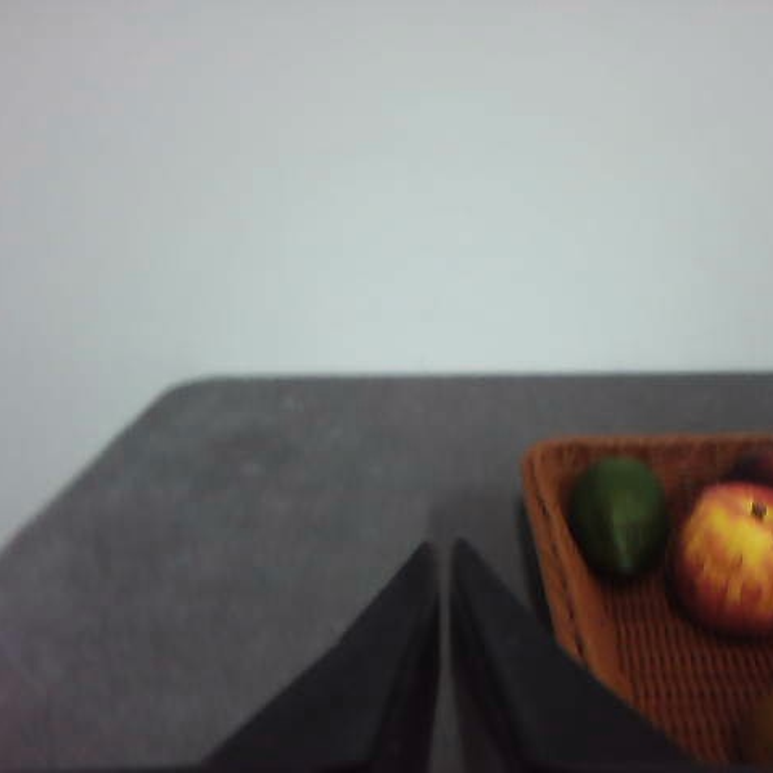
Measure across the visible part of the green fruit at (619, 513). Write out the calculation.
True size ~ 6.8 cm
Endpoints: (594, 462), (648, 570)
Size in pixels = sqrt((648 - 594)**2 + (570 - 462)**2) = 121 px
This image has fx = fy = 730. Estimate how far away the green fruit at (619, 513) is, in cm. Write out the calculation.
Depth = focal length * true size / size in pixels = 730 * 6.8 / 121 = 41.0 cm
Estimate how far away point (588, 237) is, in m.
0.711
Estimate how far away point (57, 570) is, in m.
0.445
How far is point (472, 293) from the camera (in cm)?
72.9
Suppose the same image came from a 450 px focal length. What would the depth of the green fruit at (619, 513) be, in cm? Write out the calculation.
Depth = focal length * true size / size in pixels = 450 * 6.8 / 121 = 25.3 cm
